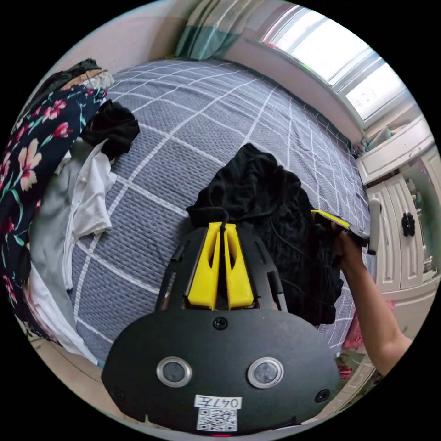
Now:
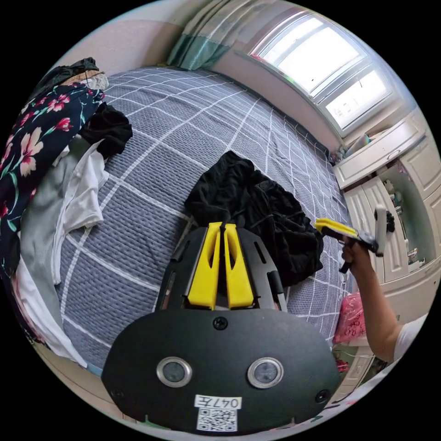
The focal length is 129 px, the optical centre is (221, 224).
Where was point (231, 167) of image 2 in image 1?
[251, 162]
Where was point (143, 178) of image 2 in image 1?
[152, 177]
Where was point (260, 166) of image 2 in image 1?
[282, 159]
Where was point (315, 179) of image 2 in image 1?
[339, 174]
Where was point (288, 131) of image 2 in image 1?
[309, 121]
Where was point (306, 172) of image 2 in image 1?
[329, 165]
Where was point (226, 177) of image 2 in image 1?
[245, 174]
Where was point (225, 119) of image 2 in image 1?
[242, 108]
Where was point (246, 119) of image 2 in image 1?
[264, 107]
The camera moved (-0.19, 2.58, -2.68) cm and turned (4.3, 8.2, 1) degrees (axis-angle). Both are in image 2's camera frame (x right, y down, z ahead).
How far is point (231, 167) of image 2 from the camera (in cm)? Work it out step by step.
Match in image 1: (251, 162)
Lens distortion: small
Without the rotation = (251, 162) rotated by (-4.3, -8.2, -1) degrees = (230, 174)
Parallax in y = 174 − 167 = 7 px, too small to triangulate
Depth by eye ≈ 34.0 cm
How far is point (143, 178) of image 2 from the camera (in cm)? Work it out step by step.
Match in image 1: (152, 177)
Lens distortion: too large to triangulate
Depth by eye ≈ 24.1 cm
